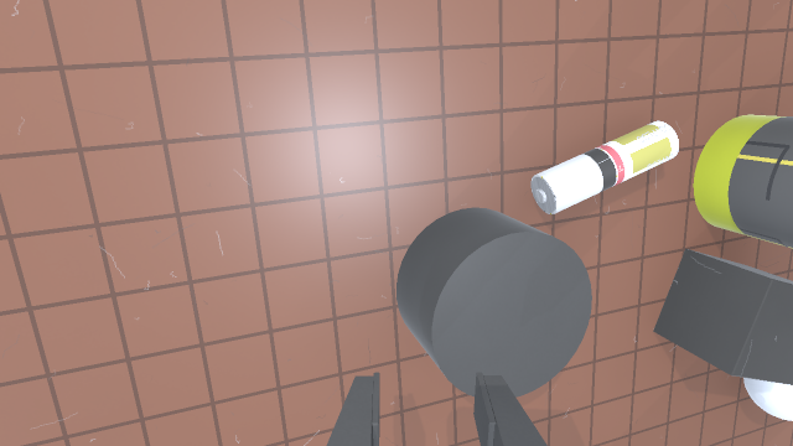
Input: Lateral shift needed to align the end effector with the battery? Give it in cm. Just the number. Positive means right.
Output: 6.0
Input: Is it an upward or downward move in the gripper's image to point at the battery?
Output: up
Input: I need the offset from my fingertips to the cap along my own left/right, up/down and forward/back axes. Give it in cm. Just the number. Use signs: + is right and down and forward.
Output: [1.9, -1.8, 1.7]
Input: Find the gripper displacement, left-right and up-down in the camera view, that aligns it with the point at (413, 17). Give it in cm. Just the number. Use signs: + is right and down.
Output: [-0.3, -9.3]
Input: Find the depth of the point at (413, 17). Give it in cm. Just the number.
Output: 15.2
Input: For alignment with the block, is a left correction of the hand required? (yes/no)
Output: No.
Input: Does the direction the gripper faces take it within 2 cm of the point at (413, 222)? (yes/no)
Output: No.
